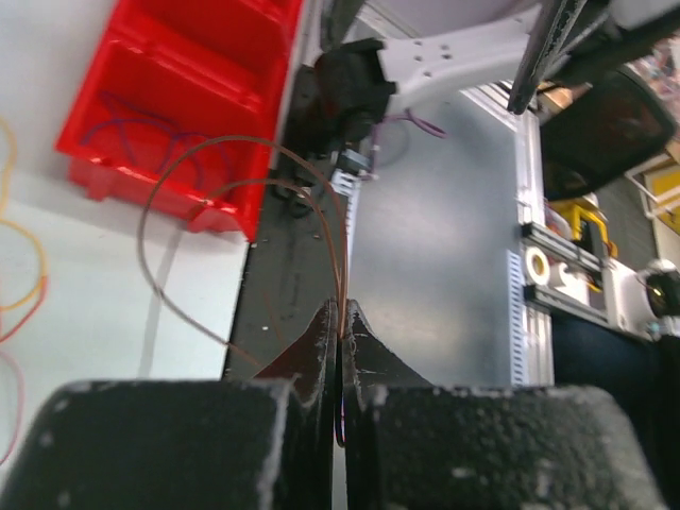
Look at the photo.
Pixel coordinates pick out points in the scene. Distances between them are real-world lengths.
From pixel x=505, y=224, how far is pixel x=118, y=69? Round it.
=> ~25 inches.
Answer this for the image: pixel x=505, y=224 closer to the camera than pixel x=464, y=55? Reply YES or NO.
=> NO.
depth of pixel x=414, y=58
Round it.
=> ~16 inches.
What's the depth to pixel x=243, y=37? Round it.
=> ~18 inches.
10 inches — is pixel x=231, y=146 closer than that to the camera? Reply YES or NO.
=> NO.
